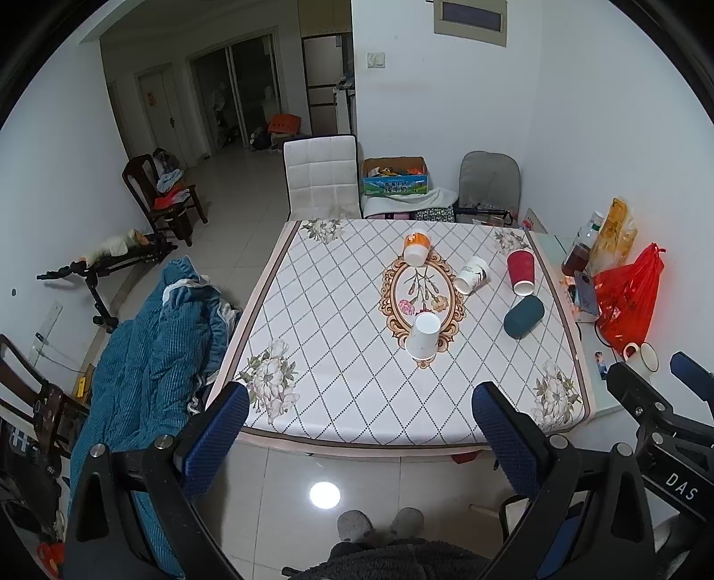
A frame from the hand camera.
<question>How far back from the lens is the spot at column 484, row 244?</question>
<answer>0.81 m</answer>
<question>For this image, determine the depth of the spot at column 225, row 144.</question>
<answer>4.13 m</answer>
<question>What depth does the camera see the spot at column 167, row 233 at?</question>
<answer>2.20 m</answer>
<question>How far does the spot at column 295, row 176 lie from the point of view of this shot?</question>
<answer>1.40 m</answer>
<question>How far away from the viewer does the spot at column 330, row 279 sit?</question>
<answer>0.73 m</answer>
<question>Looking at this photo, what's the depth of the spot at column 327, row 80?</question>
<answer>3.04 m</answer>
